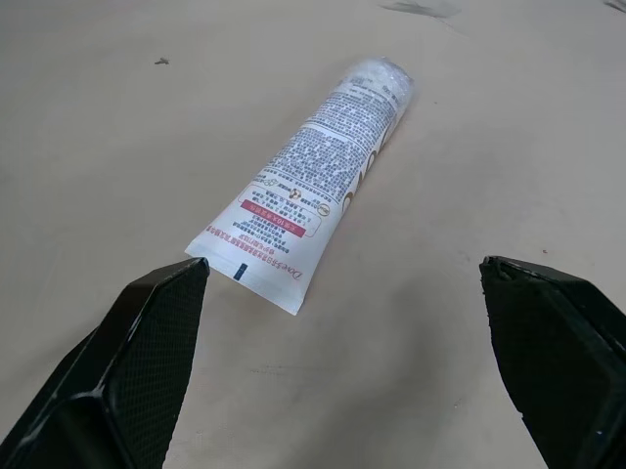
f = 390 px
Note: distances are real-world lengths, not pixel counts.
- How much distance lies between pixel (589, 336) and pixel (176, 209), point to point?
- 16.7 centimeters
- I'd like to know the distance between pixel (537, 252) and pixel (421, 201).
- 6.4 centimeters
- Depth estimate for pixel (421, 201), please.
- 20.7 centimeters
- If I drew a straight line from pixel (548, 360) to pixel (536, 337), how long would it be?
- 0.5 centimeters
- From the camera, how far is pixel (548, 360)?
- 7.0 centimeters
